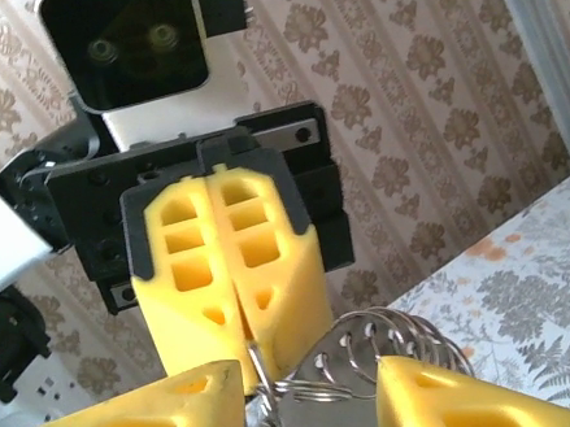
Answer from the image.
1. Which is further into the scene, the surface at 270,347 or the surface at 352,65?
surface at 352,65
2. Depth of the surface at 517,239 from the viewer, in mm?
762
3. how far away is the surface at 355,35 from the camera in this shot
(Unit: mm)
745
4. Is the camera closer to the surface at 501,234 than to the surface at 134,419? (yes/no)
No.
5. What is the depth value of the surface at 34,109, in mm?
693
6. In the actual world, the surface at 270,347 is how far from the surface at 34,109, in mm?
688
7. How far is it from the surface at 355,35 over to the surface at 134,419, in mm?
746
